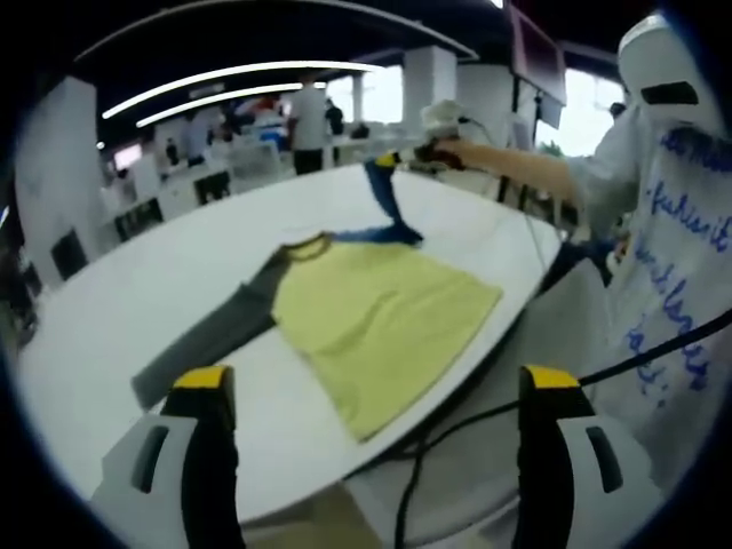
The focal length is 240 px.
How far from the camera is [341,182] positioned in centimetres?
106.3

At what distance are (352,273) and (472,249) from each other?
308mm

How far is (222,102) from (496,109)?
586.2cm

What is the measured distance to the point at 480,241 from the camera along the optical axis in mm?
615

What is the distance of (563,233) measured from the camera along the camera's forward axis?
2.218ft

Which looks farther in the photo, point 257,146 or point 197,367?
point 257,146

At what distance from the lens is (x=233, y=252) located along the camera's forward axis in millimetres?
573

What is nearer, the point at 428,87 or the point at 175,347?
the point at 175,347

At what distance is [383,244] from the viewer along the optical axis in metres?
0.590

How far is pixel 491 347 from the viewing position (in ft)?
1.121

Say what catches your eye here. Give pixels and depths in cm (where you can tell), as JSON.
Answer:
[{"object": "white table", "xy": [137, 308]}, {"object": "shirt", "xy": [379, 316], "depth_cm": 40.1}]

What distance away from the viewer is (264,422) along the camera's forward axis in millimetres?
241

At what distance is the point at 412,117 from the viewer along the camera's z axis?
13.029ft

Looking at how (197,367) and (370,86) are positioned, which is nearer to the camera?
(197,367)

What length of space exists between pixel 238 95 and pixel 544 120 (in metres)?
5.917

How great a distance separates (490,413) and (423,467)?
0.387ft

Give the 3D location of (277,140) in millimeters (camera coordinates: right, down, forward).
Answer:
(-1046, -1364, 2163)

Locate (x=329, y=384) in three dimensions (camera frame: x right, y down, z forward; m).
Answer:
(-0.060, 0.149, 0.284)
